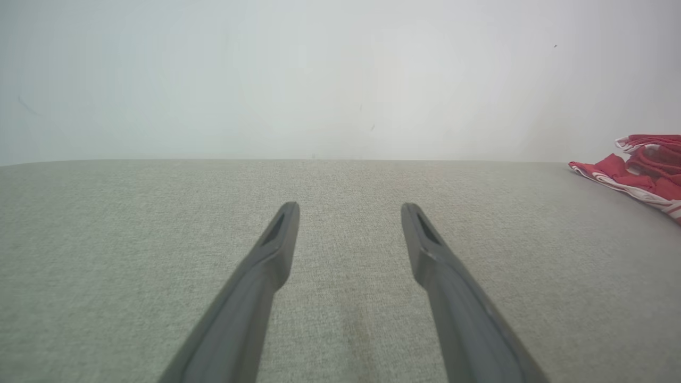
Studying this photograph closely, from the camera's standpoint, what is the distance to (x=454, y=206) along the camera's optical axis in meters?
0.26

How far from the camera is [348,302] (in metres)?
0.15

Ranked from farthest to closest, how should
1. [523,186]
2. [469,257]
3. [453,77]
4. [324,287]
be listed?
[453,77], [523,186], [469,257], [324,287]

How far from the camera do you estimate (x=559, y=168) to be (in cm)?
42.1

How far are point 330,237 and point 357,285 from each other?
0.150ft

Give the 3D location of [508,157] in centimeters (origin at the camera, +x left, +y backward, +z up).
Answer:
(-43.0, -65.4, 6.5)

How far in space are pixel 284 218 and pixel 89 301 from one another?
0.444 ft

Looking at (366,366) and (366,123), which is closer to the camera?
(366,366)

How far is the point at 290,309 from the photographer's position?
142 millimetres

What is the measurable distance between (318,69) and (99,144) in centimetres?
39.9

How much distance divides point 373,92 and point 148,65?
14.88 inches

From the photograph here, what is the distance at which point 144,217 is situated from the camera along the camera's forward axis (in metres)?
0.20

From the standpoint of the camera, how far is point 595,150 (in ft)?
2.37

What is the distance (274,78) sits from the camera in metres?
0.44

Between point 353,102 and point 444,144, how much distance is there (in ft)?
0.80

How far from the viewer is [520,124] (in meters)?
0.61

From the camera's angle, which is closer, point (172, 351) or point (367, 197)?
point (172, 351)

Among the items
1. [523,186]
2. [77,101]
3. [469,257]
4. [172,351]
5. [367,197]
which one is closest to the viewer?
[172,351]

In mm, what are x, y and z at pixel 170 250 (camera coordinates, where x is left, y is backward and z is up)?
(114, -172, -45)

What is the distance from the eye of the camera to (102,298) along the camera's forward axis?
0.14 m

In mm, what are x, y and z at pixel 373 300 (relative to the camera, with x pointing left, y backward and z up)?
(-19, -152, -69)

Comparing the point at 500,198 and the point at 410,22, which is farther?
the point at 410,22

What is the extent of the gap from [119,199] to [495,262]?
31.4 cm
